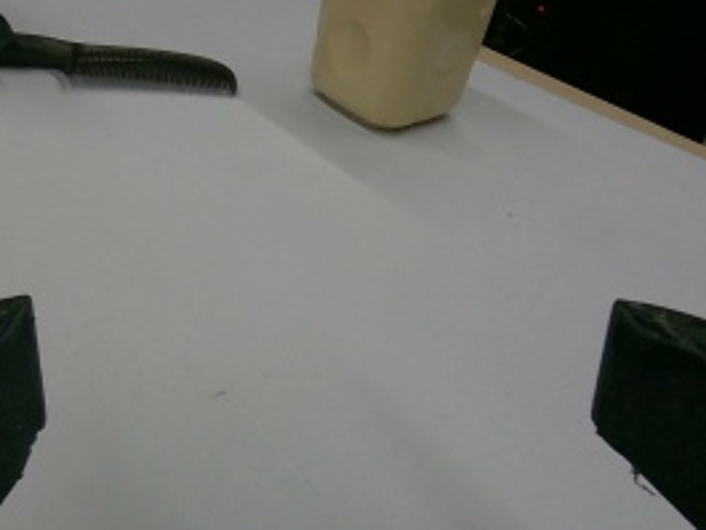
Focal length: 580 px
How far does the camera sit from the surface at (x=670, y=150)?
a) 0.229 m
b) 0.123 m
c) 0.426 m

c

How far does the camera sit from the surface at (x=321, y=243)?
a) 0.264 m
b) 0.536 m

a

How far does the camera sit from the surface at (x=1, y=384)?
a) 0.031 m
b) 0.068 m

b

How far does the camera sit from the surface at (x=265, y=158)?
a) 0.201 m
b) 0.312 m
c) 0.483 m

b

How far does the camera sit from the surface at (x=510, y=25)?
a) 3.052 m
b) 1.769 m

b

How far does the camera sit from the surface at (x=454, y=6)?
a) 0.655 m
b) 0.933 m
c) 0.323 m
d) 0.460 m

c

